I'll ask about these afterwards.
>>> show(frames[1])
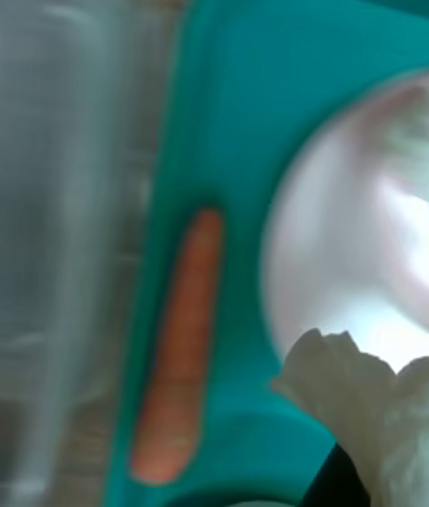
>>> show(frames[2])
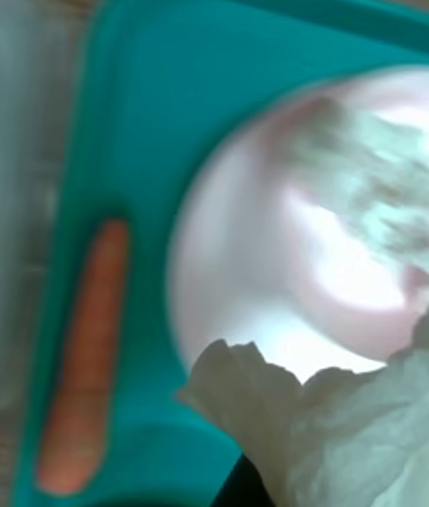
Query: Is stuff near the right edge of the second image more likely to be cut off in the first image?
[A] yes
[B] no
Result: [A] yes
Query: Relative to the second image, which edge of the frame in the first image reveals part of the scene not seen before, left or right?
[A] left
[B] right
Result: [A] left
